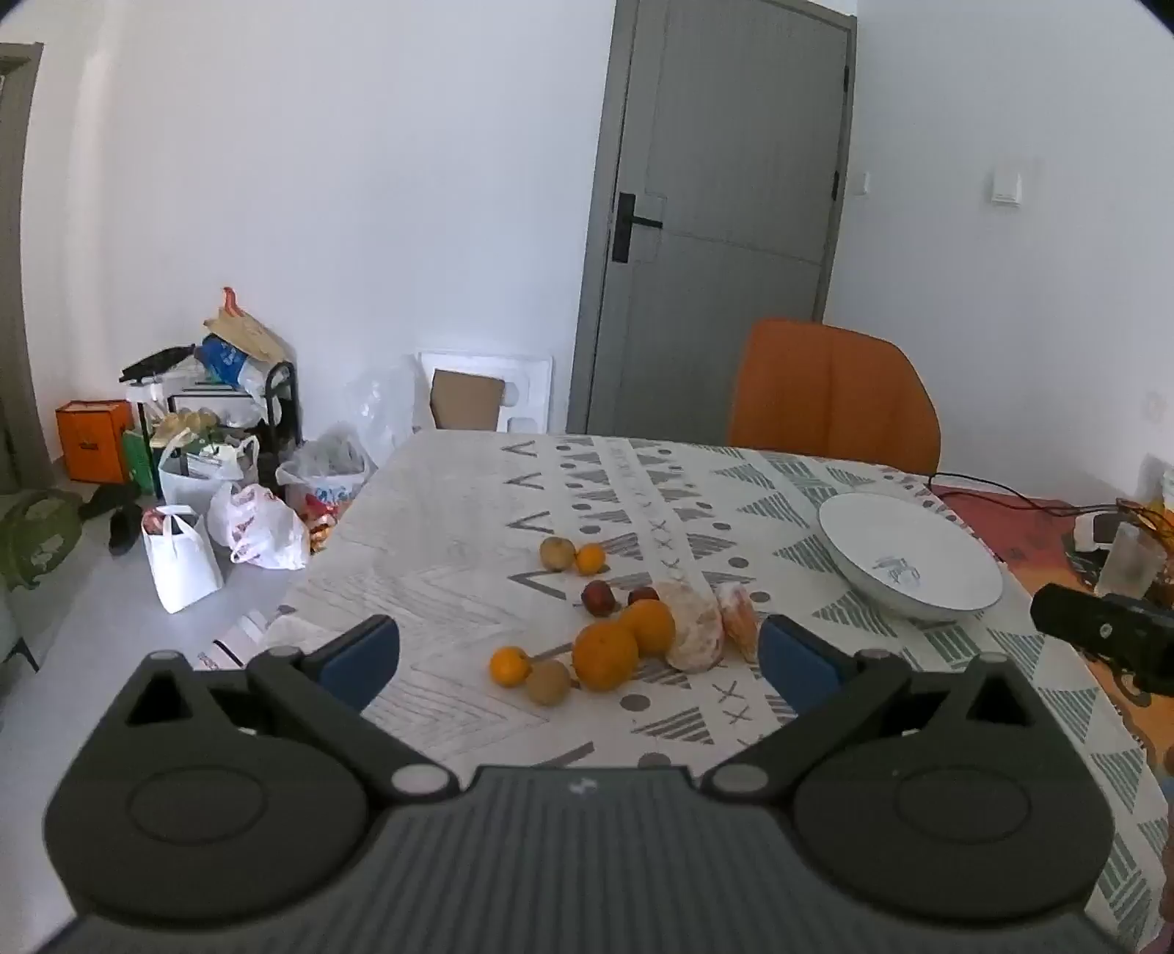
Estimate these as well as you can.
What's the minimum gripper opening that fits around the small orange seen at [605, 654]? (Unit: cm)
4.0

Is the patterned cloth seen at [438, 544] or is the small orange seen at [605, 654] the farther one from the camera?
patterned cloth

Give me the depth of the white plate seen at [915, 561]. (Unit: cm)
48.8

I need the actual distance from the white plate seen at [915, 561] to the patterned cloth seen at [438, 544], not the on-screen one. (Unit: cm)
46.6

